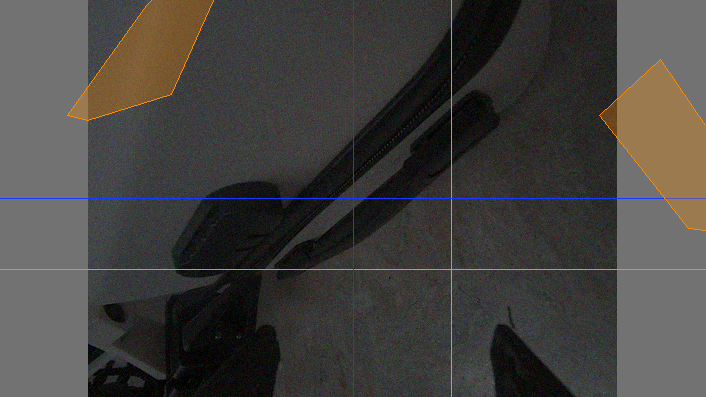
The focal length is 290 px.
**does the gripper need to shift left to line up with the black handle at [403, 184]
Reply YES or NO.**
NO.

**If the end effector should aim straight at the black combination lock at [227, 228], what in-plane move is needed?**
Left 58 mm and up 17 mm.

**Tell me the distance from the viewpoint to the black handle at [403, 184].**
159 mm.

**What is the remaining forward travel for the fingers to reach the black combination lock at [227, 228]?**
35 mm.

